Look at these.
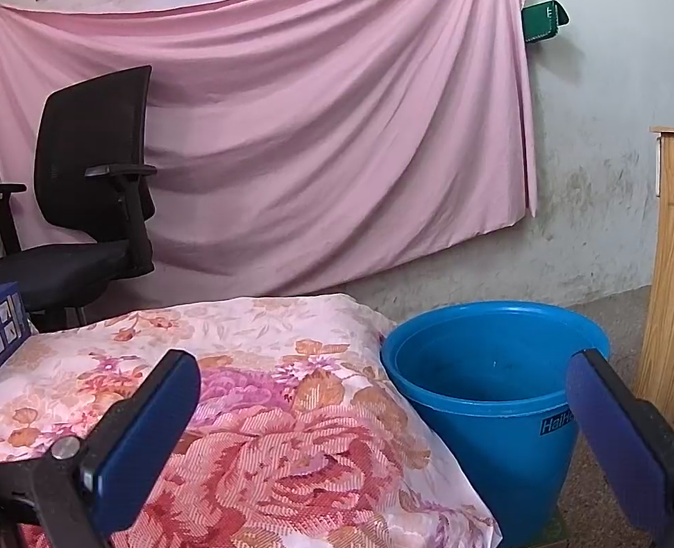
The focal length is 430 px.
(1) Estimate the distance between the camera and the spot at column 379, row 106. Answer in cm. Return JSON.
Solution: {"value_cm": 122}
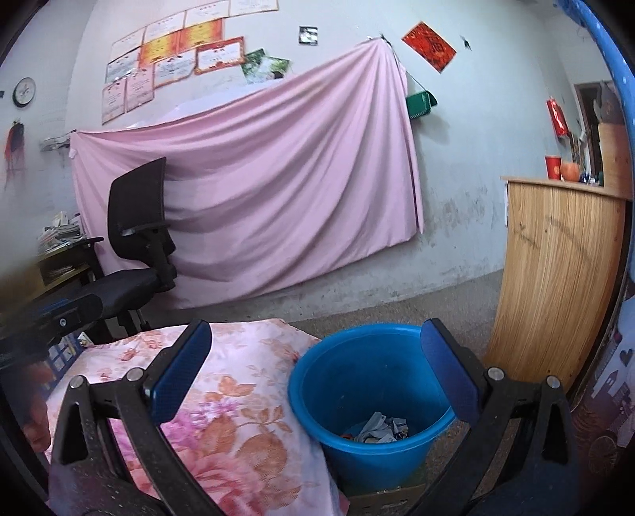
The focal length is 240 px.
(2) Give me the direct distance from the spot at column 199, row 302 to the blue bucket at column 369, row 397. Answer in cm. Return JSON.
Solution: {"value_cm": 98}
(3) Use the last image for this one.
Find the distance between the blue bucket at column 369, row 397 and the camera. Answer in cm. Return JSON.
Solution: {"value_cm": 45}
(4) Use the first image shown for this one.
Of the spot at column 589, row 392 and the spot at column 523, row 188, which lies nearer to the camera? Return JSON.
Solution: {"value": "spot at column 589, row 392"}
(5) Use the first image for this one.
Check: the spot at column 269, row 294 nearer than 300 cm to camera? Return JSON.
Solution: {"value": true}
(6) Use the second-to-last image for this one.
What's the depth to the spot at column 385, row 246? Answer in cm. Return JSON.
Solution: {"value_cm": 131}
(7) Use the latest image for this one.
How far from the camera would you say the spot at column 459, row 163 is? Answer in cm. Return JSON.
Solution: {"value_cm": 119}
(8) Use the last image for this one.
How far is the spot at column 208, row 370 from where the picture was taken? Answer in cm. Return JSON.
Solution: {"value_cm": 31}
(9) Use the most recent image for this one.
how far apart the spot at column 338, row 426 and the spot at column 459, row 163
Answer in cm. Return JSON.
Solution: {"value_cm": 144}
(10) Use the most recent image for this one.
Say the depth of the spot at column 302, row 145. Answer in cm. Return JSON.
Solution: {"value_cm": 103}
